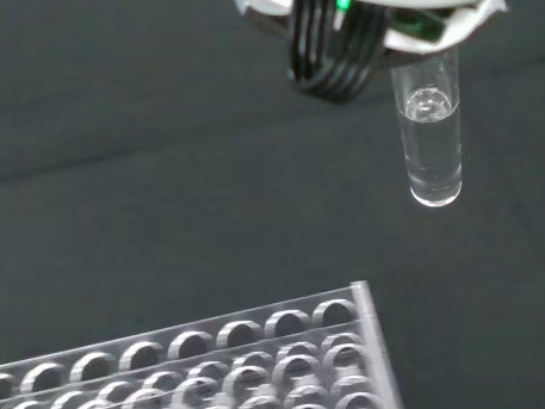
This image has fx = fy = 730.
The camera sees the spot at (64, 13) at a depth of 654 mm.
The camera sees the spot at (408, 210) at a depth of 471 mm.
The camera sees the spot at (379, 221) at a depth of 469 mm.
